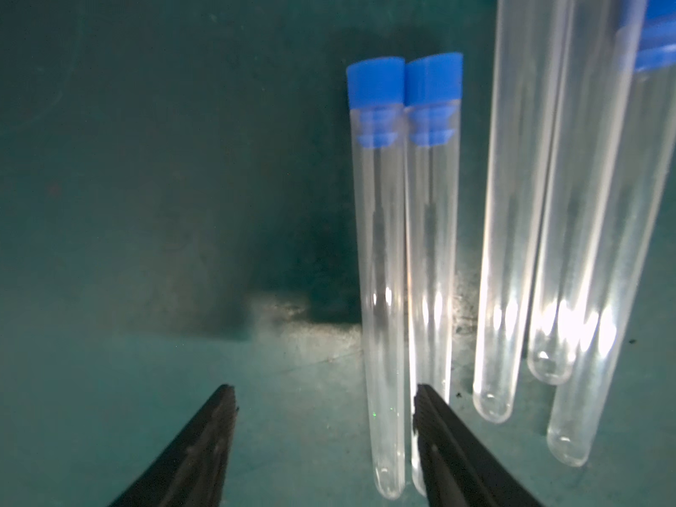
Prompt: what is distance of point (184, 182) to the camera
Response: 8.9 centimetres

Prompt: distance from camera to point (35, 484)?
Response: 13.1 centimetres

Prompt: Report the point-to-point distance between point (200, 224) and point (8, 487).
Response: 16.6 centimetres

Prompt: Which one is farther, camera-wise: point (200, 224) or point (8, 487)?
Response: point (8, 487)

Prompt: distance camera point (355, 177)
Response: 9.0 centimetres

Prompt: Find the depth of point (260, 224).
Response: 9.4 centimetres

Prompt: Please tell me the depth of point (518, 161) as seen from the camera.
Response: 8.8 centimetres

